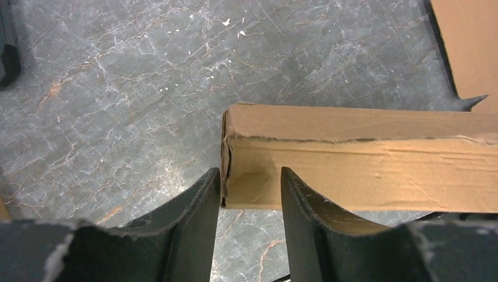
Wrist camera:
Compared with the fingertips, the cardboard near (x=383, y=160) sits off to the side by 0.089 m right.
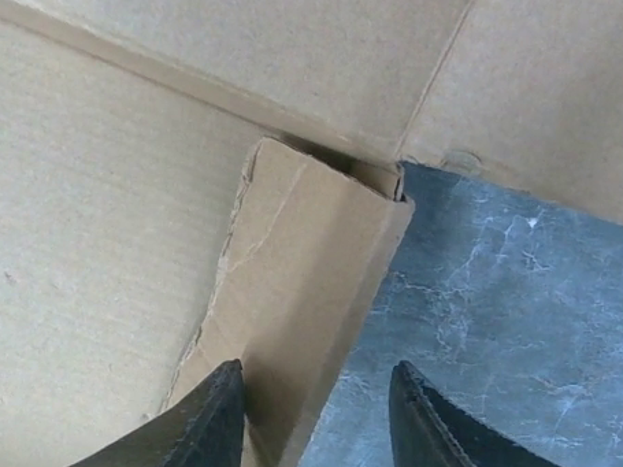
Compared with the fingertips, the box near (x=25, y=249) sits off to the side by 0.086 m left.
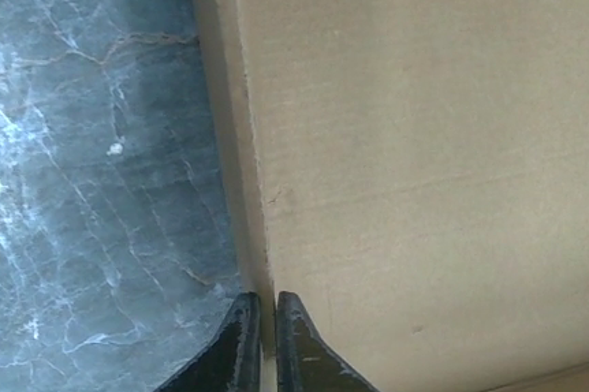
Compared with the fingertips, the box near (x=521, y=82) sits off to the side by 0.088 m right.
